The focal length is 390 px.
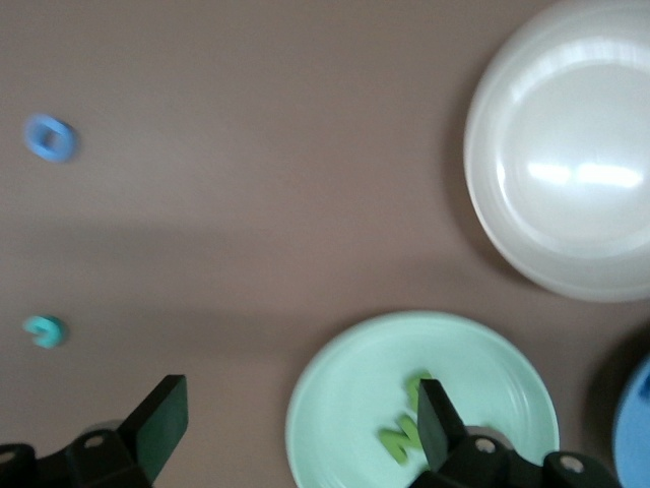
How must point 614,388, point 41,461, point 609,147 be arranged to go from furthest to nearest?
point 614,388
point 609,147
point 41,461

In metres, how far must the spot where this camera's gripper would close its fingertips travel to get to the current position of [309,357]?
0.142

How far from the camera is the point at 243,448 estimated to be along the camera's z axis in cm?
31.8

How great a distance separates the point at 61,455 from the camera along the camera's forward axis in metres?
0.105

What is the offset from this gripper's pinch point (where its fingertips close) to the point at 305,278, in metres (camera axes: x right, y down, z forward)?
(-0.007, -0.040, 0.133)

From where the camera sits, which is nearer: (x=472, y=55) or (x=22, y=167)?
(x=472, y=55)

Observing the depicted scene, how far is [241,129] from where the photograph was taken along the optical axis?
0.288 metres

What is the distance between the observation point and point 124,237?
30.5 cm

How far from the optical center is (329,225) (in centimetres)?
29.1

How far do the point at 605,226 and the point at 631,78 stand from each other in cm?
9.7

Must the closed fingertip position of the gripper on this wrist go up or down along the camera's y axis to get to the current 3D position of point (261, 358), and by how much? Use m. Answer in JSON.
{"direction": "down", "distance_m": 0.024}

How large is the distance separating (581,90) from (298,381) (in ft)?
0.946

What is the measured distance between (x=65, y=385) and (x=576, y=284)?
0.405m

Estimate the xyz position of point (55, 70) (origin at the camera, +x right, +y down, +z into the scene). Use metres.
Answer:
(-0.205, -0.134, 0.294)

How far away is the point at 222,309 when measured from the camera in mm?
305

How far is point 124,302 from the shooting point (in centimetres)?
31.1

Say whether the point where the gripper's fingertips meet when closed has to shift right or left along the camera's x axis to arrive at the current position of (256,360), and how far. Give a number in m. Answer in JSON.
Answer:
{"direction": "left", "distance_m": 0.046}

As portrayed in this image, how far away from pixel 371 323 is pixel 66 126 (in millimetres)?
275

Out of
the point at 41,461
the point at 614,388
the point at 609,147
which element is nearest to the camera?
the point at 41,461

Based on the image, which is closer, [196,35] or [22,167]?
[196,35]

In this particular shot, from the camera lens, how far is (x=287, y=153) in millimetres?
287

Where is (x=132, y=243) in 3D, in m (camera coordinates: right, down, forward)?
(-0.152, -0.004, 0.305)

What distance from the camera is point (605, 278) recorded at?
0.893 ft

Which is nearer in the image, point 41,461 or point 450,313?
point 41,461

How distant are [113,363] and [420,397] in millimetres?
274

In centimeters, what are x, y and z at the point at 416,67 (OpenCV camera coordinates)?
(6.2, -12.6, 27.3)
